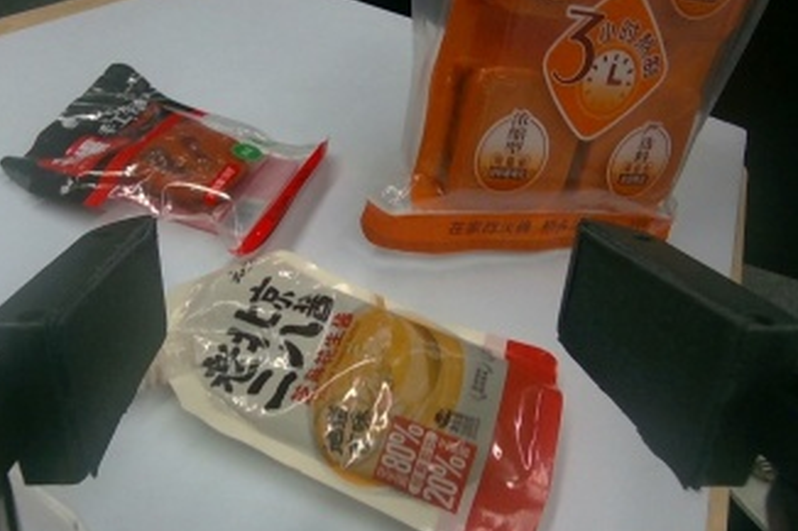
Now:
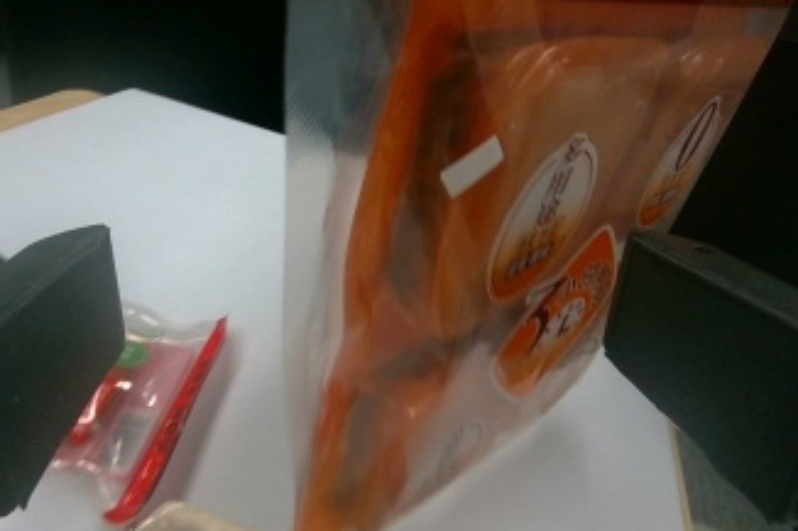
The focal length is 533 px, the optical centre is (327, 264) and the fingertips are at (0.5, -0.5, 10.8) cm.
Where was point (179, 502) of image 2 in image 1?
[288, 251]
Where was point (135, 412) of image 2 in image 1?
[250, 200]
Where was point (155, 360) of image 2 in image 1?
[266, 166]
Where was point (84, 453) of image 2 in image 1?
[215, 215]
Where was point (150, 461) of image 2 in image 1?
[263, 226]
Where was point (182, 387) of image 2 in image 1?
[289, 185]
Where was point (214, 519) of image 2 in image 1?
[312, 265]
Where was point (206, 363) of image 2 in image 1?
[309, 170]
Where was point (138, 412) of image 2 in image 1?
[252, 200]
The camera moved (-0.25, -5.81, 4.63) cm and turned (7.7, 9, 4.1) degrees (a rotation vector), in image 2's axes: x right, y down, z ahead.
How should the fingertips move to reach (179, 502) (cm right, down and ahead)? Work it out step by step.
In image 1: (288, 251)
Lens distortion: small
With the camera's turn undone = (288, 251) rotated by (-7.7, -9, -4.1) degrees = (203, 330)
Disparity in y = 330 − 502 = -172 px
Pixels from centre = 330 − 264 = 66 px
Depth = (focal length × move down − pixels from centre × move ahead) / disparity = (533 × (-5.81) − 66 × 4.63) / (-172) = (-3096.73 − 305.58) / (-172) = -3402.31 / (-172) = 19.8 cm
Right of the camera = (x − centre x) × depth / focal length = (179 − 327) × 19.8 / 533 = -5.5 cm
Down from the camera = (y − centre y) × depth / focal length = (502 − 264) × 19.8 / 533 = 8.8 cm
Offset = (right, down, depth) − fingertips = (-5.5, 8.8, 19.8) − (0.5, -0.5, 10.8) = (-6.0, 9.3, 9.0) cm
If I closed now, would that point be between the fingertips? no
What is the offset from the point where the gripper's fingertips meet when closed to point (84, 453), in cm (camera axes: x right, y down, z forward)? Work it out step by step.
In image 1: (215, 215)
Lens distortion: small
With the camera's turn undone = (215, 215) rotated by (-7.7, -9, -4.1) degrees = (123, 298)
Disparity in y = 298 − 453 = -155 px
Pixels from centre = 298 − 264 = 34 px
Depth = (focal length × move down − pixels from centre × move ahead) / disparity = (533 × (-5.81) − 34 × 4.63) / (-155) = (-3096.73 − 157.42) / (-155) = -3254.15 / (-155) = 21.0 cm
Right of the camera = (x − centre x) × depth / focal length = (84 − 327) × 21.0 / 533 = -9.6 cm
Down from the camera = (y − centre y) × depth / focal length = (453 − 264) × 21.0 / 533 = 7.4 cm
Offset = (right, down, depth) − fingertips = (-9.6, 7.4, 21.0) − (0.5, -0.5, 10.8) = (-10.1, 7.9, 10.2) cm
If I closed now, would that point be between the fingertips? no
